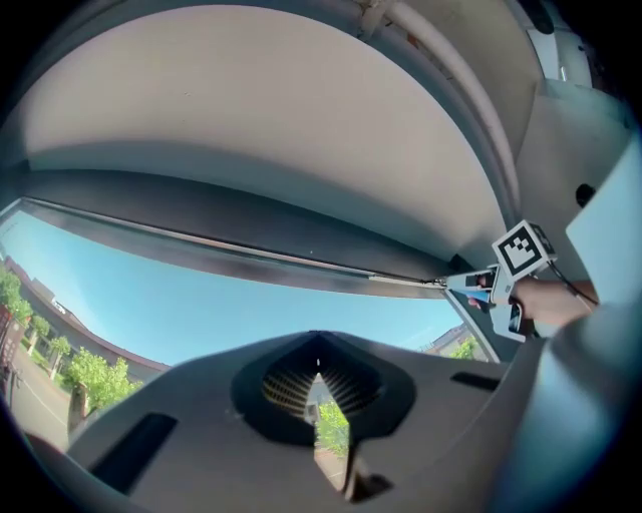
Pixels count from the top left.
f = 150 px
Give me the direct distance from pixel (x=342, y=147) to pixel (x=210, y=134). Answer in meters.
0.202 meters
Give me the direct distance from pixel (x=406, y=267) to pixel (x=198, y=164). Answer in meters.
0.489 meters
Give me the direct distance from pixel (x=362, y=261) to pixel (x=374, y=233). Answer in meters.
0.071 meters
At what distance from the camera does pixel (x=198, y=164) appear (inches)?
6.9 inches
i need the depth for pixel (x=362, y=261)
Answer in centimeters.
30.6 centimeters
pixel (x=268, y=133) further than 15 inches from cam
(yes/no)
No
